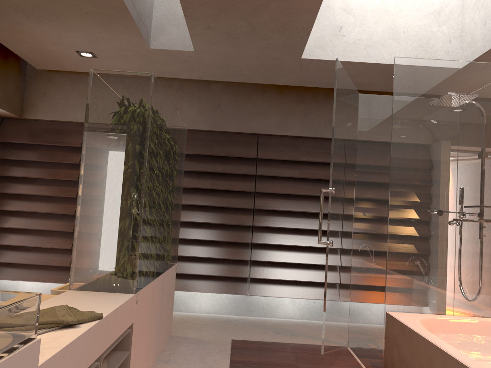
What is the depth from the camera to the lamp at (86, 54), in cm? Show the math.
Edges: (76, 51), (97, 57)
Real size across the line of sight ≈ 20.7 cm
Apparent size = √((97 − 76)² + (57 − 51)²) = 22 px
Focal length ≈ 430 px
Distance from the camera = focal length × real size / apparent size = 430 × 20.7 / 22 = 404.6 cm
